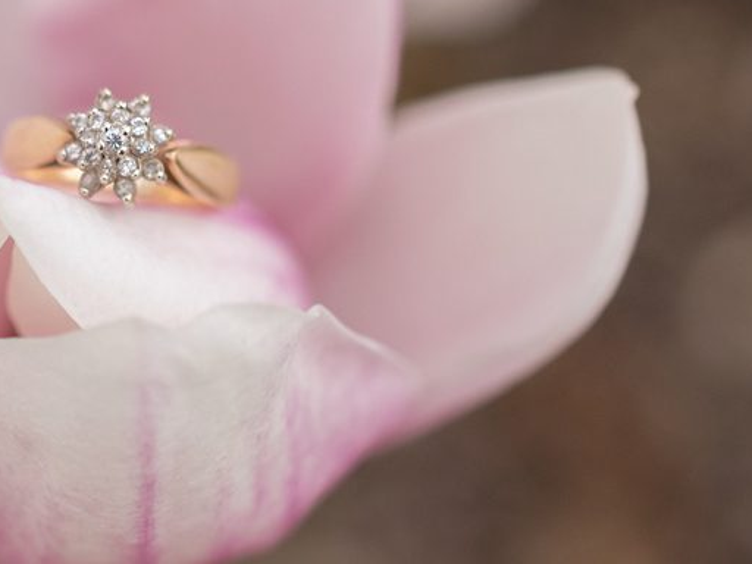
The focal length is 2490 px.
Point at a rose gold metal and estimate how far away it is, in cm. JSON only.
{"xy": [176, 156], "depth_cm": 21.5}
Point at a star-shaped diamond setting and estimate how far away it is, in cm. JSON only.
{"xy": [116, 146], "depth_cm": 21.0}
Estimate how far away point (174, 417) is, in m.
0.188
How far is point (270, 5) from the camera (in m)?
0.237
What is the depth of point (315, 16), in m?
0.233
